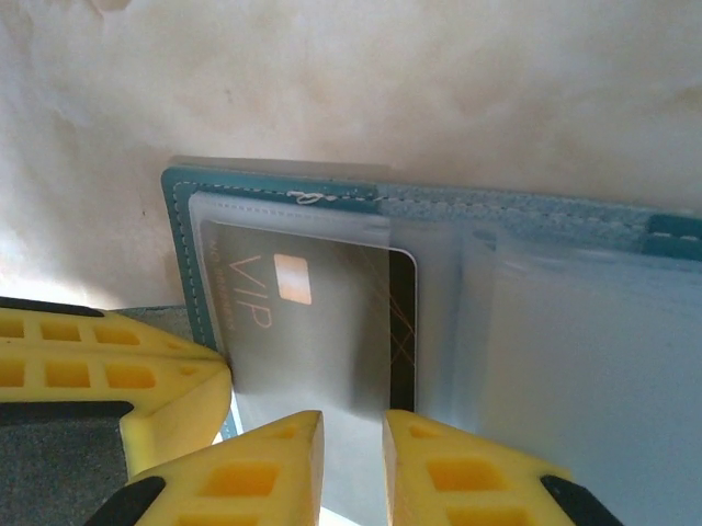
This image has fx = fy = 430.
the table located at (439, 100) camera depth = 2.8 inches.
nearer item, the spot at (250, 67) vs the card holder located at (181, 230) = The spot at (250, 67).
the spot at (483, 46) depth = 2.5 inches.
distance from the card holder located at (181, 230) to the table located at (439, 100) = 2.8 inches.
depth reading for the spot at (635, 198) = 2.5 inches.
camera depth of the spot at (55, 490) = 3.0 inches.
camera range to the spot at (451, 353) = 3.3 inches.
